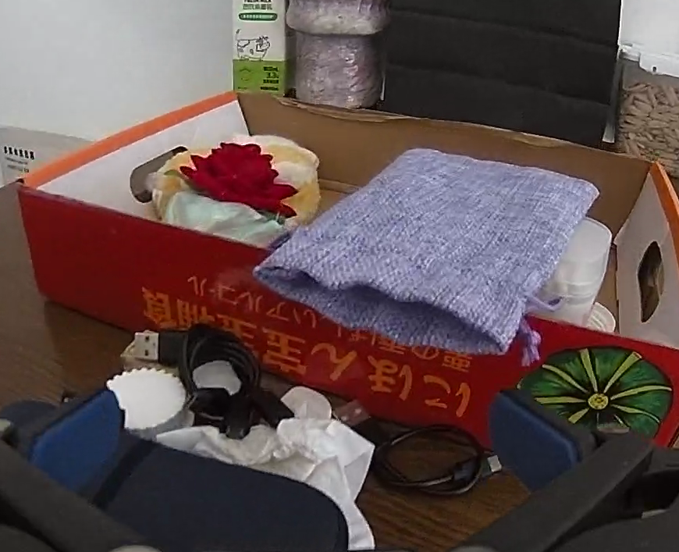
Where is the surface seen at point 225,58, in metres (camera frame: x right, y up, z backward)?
(-0.173, 0.332, -0.836)

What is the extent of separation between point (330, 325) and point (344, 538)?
0.277 ft

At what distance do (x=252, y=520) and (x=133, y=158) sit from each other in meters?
0.258

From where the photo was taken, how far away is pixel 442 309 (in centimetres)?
15.8

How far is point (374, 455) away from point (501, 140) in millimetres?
252

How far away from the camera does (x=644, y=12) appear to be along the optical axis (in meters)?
0.564

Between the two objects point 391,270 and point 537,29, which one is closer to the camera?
point 391,270

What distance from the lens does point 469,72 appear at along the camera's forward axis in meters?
0.588

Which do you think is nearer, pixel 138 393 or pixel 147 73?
pixel 138 393

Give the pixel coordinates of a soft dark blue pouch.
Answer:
[197,495]

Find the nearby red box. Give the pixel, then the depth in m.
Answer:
(229, 268), 0.229 m

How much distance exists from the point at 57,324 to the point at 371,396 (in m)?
0.174

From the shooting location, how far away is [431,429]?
0.738 ft

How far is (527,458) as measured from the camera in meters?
0.108

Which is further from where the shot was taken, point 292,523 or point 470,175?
point 470,175

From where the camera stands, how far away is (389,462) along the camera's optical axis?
0.214 meters

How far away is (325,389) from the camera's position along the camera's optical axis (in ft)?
0.783

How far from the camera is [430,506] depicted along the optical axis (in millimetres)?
202

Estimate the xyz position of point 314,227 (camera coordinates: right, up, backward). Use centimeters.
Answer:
(-0.9, 1.7, -20.3)
